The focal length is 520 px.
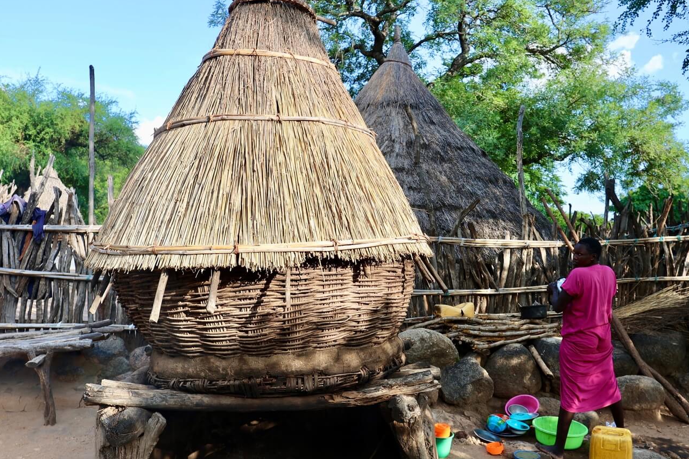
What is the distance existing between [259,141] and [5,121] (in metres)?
23.0

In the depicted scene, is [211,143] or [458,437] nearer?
[211,143]

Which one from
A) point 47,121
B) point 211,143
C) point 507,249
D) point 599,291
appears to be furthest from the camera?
point 47,121

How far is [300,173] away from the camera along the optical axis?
9.15 feet

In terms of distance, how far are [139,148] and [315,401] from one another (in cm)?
2593

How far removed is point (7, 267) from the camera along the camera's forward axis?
6525 mm

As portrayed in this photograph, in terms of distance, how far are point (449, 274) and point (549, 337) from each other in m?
1.46

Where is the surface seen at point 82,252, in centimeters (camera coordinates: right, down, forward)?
(-322, 31, 674)

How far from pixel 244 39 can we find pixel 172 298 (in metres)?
1.59

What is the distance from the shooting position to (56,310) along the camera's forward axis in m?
6.63

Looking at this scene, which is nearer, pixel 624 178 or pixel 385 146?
pixel 385 146

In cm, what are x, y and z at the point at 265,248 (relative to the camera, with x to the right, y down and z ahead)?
(-37, 10, 250)

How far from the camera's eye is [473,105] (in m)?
15.2

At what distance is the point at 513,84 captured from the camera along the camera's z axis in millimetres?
16046

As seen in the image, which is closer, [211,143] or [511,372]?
[211,143]

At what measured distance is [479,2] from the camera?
16.0 meters

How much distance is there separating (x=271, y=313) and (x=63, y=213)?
5.28 metres

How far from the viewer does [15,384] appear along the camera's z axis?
5.71 meters

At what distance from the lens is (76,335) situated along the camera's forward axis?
18.8 feet

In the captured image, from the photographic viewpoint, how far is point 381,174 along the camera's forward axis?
3.14 metres

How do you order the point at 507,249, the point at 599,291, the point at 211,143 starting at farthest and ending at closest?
the point at 507,249 > the point at 599,291 > the point at 211,143

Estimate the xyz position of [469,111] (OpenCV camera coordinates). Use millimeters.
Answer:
(3444, -3202, 14322)

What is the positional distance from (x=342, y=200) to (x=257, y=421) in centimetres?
229
